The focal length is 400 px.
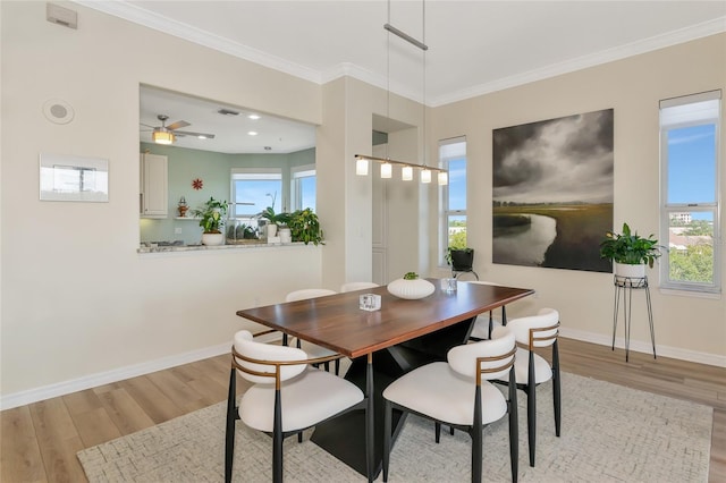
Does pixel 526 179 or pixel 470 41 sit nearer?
pixel 470 41

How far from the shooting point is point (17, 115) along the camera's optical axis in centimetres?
276

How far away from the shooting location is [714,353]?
141 inches

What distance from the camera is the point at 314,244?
471cm

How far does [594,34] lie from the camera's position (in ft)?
12.2

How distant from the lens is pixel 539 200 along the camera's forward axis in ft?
15.0

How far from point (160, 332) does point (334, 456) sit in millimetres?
2139

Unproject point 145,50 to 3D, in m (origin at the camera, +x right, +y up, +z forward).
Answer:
(-1.84, 1.62, 3.36)

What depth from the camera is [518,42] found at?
3.88 m

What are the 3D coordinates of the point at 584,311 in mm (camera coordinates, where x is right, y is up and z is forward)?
(2407, -757, 4309)

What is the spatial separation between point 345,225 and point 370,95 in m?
1.61

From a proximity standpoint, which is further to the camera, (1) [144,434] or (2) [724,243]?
(2) [724,243]

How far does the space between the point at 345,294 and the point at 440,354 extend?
796 millimetres

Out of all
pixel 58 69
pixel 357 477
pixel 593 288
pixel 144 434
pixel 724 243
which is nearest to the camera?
pixel 357 477

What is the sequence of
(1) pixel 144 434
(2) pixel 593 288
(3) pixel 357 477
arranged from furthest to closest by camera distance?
(2) pixel 593 288
(1) pixel 144 434
(3) pixel 357 477

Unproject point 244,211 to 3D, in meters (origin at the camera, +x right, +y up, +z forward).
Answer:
(-2.59, 0.66, 8.66)

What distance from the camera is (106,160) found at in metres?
3.16

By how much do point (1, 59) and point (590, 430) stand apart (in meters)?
4.57

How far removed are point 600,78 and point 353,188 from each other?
285 centimetres

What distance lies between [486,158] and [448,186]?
730mm

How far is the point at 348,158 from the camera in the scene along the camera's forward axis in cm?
454

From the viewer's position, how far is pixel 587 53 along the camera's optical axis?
4.14 meters

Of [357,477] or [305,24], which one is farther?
[305,24]
